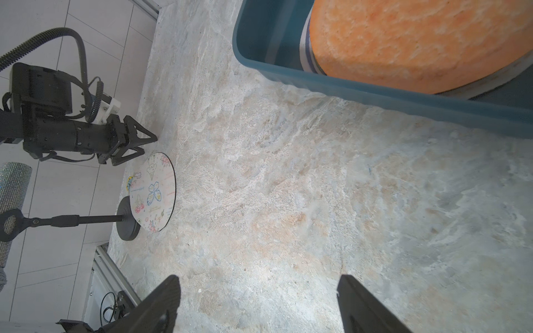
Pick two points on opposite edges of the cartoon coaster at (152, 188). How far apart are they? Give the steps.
Physical size ≈ 18.5 cm
Edge pixels: (149, 156), (156, 231)
Apparent size = √((156 − 149)² + (231 − 156)²) = 75 px
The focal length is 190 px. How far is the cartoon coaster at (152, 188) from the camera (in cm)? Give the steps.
Depth = focal length × physical size ÷ apparent size = 190 × 18.5 ÷ 75 = 46.9 cm
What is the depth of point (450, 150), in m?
0.183
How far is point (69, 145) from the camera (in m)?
0.353
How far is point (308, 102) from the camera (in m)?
0.269
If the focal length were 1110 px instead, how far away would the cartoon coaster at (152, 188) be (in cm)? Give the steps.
Depth = focal length × physical size ÷ apparent size = 1110 × 18.5 ÷ 75 = 273.8 cm
